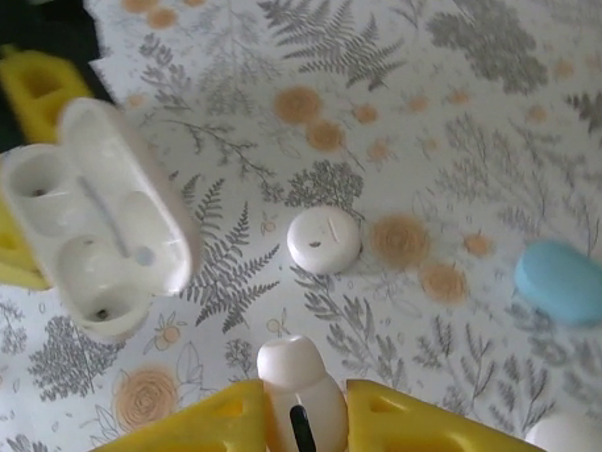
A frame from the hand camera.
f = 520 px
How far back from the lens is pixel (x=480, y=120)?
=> 40.9 cm
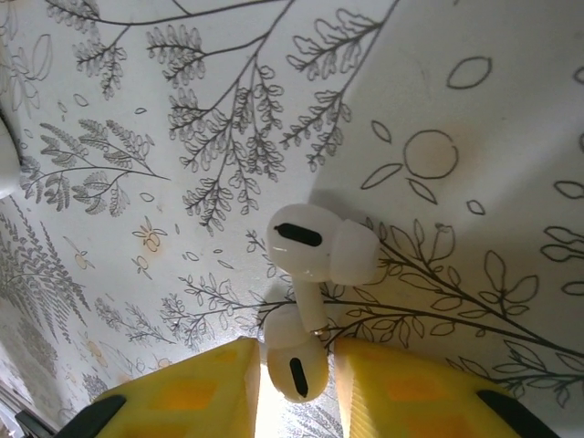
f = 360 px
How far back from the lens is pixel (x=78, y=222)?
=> 14.7 cm
